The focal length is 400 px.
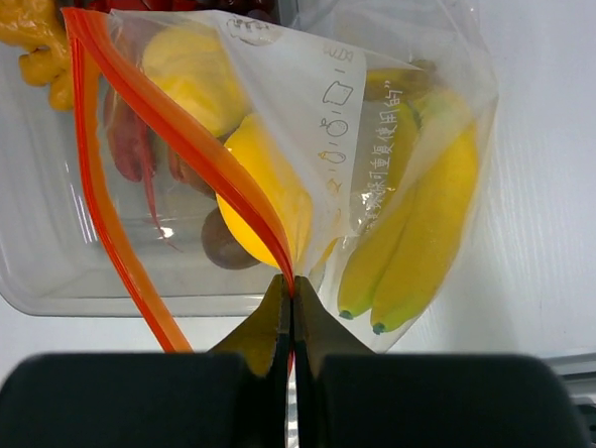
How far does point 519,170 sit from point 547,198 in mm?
31

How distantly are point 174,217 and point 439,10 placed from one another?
0.961 feet

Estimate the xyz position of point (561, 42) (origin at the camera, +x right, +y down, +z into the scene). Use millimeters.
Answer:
(193, -133, 291)

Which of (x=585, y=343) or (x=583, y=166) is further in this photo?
(x=585, y=343)

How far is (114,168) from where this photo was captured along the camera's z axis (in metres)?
0.40

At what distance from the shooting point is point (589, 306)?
321 millimetres

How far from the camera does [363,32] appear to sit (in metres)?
0.32

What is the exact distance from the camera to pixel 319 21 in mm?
326

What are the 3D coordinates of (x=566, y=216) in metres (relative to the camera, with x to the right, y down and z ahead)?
(0.213, -0.006, 0.312)

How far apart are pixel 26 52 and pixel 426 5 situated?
1.246 ft

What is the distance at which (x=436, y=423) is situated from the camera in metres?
0.03

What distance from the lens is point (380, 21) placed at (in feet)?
1.03

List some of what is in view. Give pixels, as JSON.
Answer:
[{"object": "clear zip-top bag", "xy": [373, 98]}]

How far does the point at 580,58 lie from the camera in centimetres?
29.0

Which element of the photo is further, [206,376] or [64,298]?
[64,298]

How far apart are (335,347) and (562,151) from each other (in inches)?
12.11

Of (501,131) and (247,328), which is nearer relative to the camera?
(247,328)

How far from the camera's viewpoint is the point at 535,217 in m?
0.32
